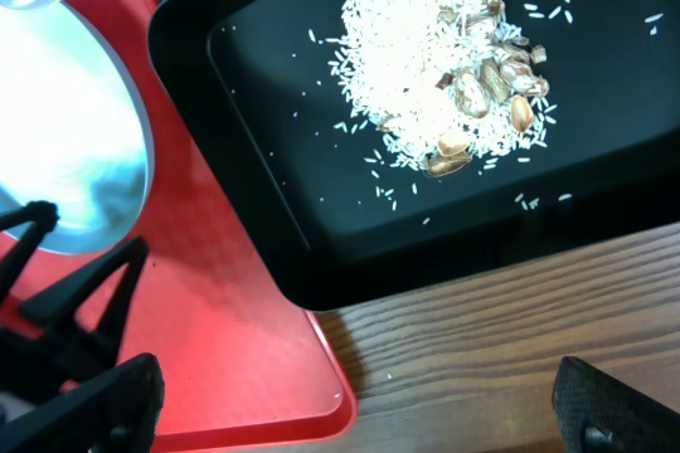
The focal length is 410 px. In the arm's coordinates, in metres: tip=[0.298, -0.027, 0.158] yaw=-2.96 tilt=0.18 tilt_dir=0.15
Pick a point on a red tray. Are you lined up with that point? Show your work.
Red tray: at (258, 391)
Going straight down, the gripper lands at: (407, 172)
Offset right in the image ≈ -0.119 m
Offset up in the image ≈ -0.206 m
Image right, in the arm's axes = (cos(yaw), sin(yaw)) = (cos(-2.96), sin(-2.96)) = (-0.984, -0.181)
Image up, in the arm's axes = (-sin(yaw), cos(yaw)) = (0.181, -0.984)
Move = offset right · image right + offset up · image up = -0.119 · (-0.984, -0.181) + (-0.206) · (0.181, -0.984) = (0.080, 0.224) m
Target = tip + move = (0.298, -0.027) + (0.080, 0.224) = (0.378, 0.197) m
Distance to move = √(0.080² + 0.224²) = 0.238 m
Lined up (within 0.02 m)? 0.238 ≥ 0.02, so no
